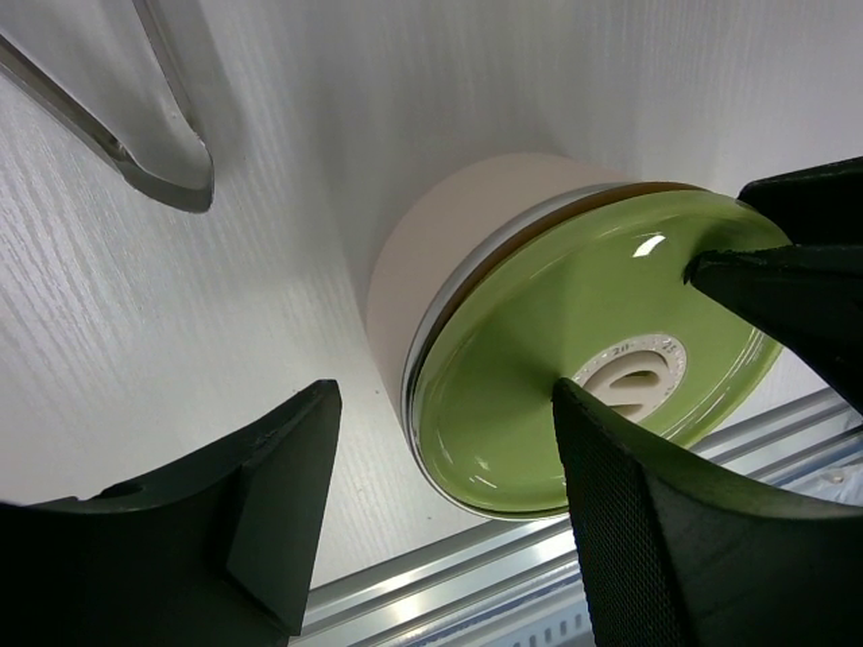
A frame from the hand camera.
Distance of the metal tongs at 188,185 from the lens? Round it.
6 in

